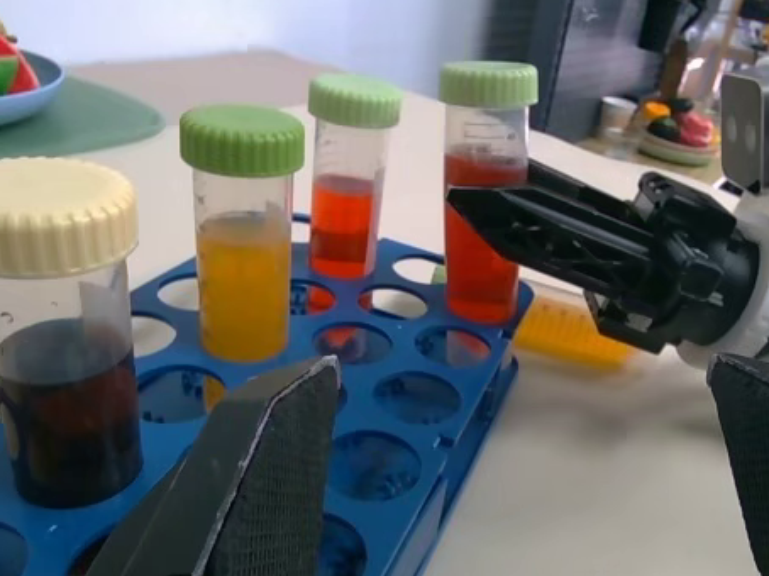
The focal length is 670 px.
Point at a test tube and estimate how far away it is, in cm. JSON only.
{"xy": [41, 229], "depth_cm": 11.8}
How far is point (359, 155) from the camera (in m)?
0.25
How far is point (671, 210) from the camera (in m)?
0.24
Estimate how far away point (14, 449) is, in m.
0.14
